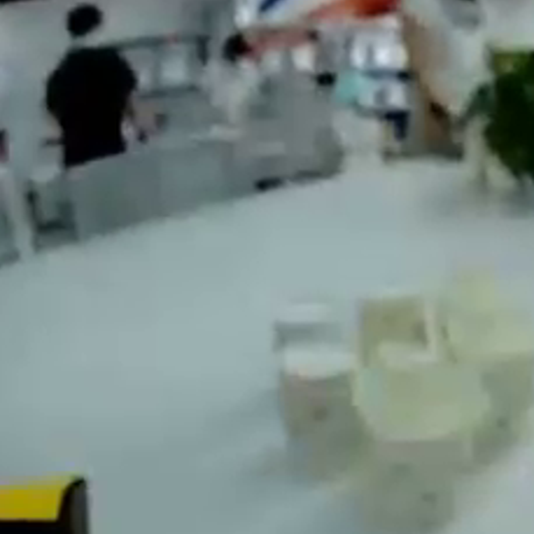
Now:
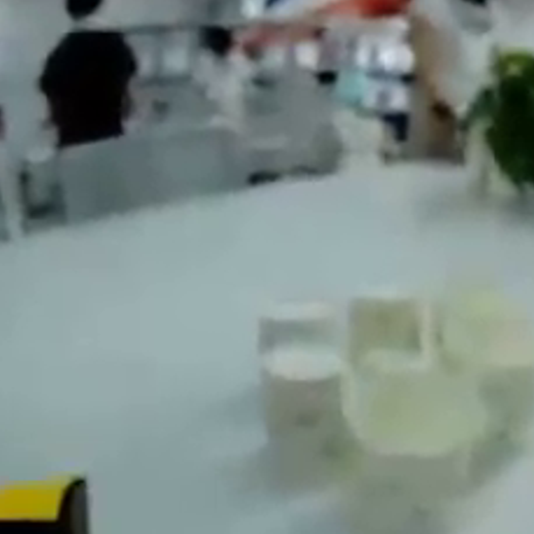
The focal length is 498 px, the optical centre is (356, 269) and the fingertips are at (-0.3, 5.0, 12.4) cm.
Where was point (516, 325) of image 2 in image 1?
[516, 315]
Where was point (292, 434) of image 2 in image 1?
[309, 431]
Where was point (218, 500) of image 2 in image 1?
[233, 498]
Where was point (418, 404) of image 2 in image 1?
[425, 394]
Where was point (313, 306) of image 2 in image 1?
[321, 307]
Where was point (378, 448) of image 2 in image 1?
[389, 436]
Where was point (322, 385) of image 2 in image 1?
[333, 382]
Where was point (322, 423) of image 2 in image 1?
[335, 416]
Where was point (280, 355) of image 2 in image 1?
[292, 356]
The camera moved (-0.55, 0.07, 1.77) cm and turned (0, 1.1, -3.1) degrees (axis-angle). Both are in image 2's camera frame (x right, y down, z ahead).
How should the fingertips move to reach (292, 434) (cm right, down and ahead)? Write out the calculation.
Same point in image 1: (309, 431)
Lens distortion: small
Corrected for the turn = (309, 431) rotated by (0, -1.1, 3.1) degrees = (291, 428)
Disparity in y = 428 - 434 = -6 px, too small to triangulate
Depth by eye ~ 29.2 cm
Right of the camera ~ -3.9 cm
Down from the camera ~ 10.2 cm
From the fingertips = (right, down, depth) - fingertips = (-3.9, 10.2, 29.2) - (-0.3, 5.0, 12.4) = (-3.6, 5.2, 16.8) cm
Between the fingers? no
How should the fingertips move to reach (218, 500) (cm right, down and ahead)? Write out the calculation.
Same point in image 1: (233, 498)
Lens distortion: too large to triangulate
Depth by eye ~ 29.6 cm
Right of the camera ~ -9.2 cm
Down from the camera ~ 15.3 cm
From the fingertips = (right, down, depth) - fingertips = (-9.2, 15.3, 29.6) - (-0.3, 5.0, 12.4) = (-8.9, 10.3, 17.2) cm
Between the fingers? no
